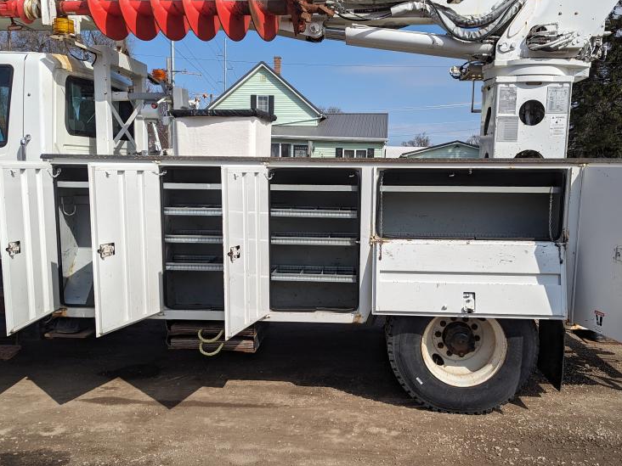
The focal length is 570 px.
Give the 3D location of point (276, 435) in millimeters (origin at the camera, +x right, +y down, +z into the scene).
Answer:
(-255, 1514, 4206)

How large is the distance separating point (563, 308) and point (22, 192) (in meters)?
4.16

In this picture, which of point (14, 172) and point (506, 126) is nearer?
point (14, 172)

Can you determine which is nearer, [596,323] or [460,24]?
[596,323]

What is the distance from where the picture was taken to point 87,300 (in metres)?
4.81

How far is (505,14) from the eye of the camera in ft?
17.2

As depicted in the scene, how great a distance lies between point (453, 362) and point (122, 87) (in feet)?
14.2

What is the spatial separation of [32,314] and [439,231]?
339 centimetres

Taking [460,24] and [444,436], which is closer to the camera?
[444,436]

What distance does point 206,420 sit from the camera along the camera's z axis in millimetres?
4464

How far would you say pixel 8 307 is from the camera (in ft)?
13.9

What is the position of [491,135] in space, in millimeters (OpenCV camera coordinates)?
(1756, -947, 5532)

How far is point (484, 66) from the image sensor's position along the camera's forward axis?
559 centimetres

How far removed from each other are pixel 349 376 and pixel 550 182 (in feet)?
8.26

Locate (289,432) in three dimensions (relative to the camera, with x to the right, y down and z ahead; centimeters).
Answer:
(-16, 151, 426)

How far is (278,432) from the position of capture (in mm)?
4265

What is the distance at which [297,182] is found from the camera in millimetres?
5523

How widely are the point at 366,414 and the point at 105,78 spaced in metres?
3.93

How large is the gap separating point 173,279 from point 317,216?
1.44m

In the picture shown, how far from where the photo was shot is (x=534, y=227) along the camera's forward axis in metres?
4.88

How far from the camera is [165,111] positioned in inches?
239
